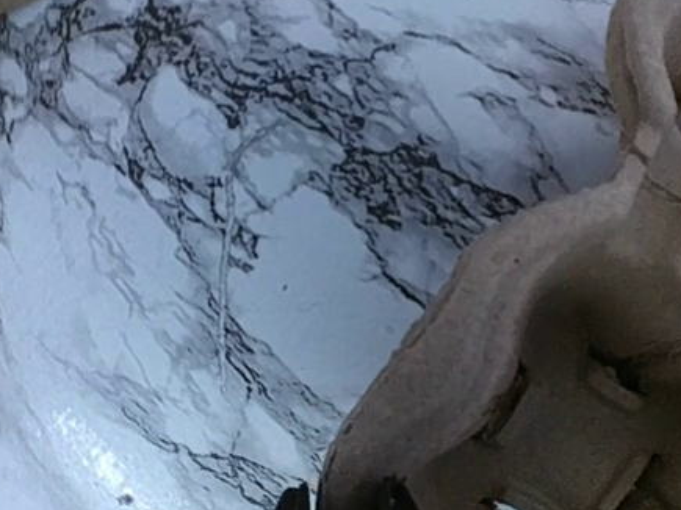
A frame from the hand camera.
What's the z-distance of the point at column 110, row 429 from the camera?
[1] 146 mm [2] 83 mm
1
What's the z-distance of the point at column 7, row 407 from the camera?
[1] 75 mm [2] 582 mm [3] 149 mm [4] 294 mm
3
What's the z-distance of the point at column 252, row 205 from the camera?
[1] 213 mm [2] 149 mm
2
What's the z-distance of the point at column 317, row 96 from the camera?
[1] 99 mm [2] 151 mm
2
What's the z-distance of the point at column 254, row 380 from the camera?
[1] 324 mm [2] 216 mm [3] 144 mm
3
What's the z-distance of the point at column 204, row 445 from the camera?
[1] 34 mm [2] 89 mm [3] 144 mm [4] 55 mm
3
